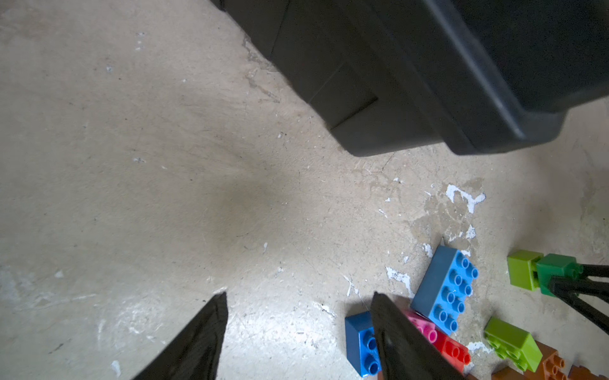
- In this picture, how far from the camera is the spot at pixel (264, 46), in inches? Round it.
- 6 in
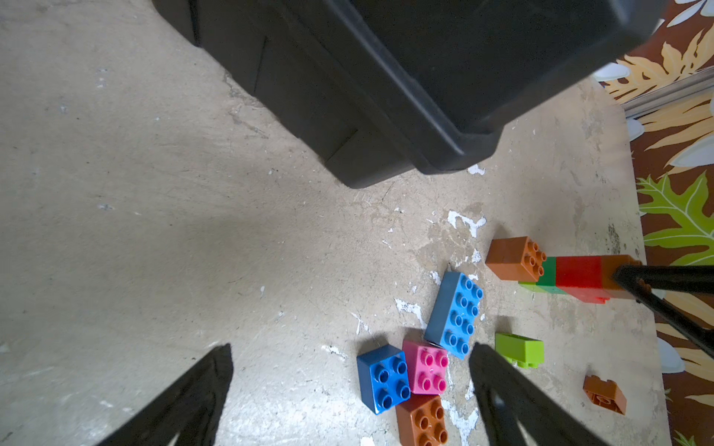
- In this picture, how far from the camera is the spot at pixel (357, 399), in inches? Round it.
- 7 in
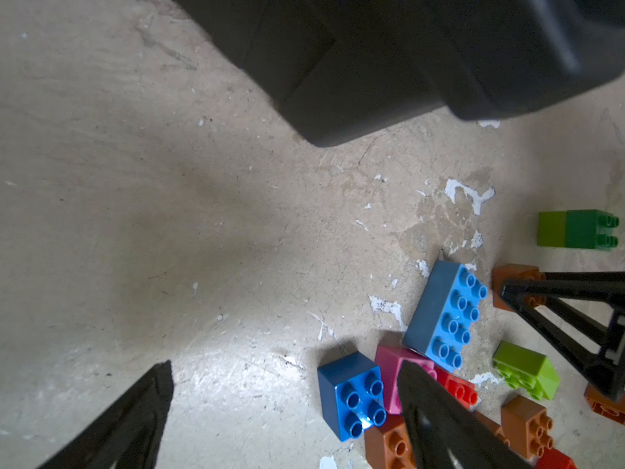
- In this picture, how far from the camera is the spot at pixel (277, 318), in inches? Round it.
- 6 in
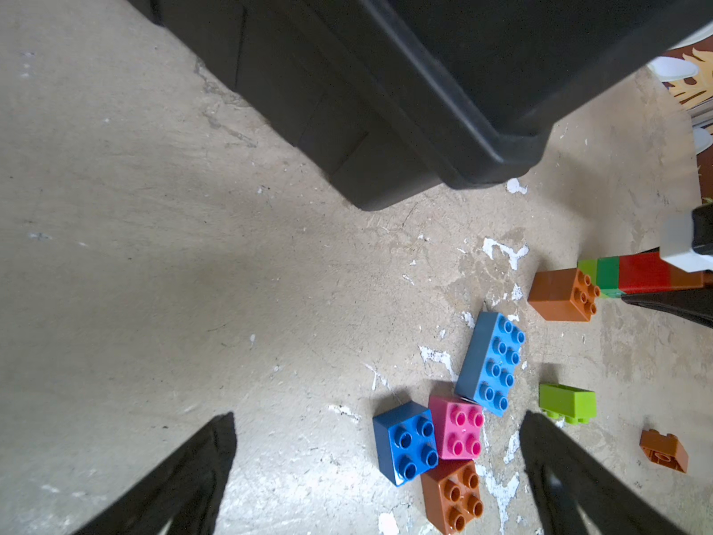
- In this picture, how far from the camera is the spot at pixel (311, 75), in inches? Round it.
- 5 in
